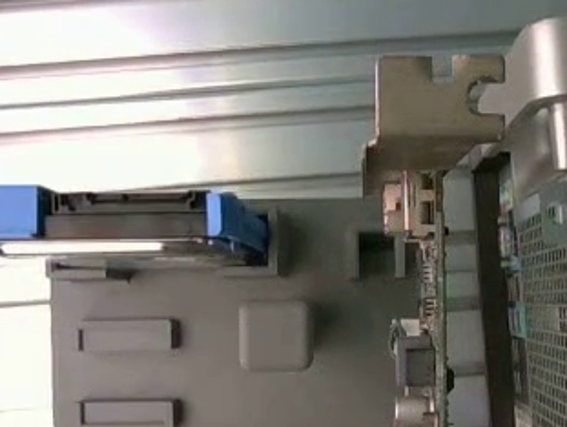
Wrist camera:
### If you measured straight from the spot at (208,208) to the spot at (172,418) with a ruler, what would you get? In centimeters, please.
19

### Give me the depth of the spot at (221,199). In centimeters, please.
28

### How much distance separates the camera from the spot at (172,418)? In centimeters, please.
42

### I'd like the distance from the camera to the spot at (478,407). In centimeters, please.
41

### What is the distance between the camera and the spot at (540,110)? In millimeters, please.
283

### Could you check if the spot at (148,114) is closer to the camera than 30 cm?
no

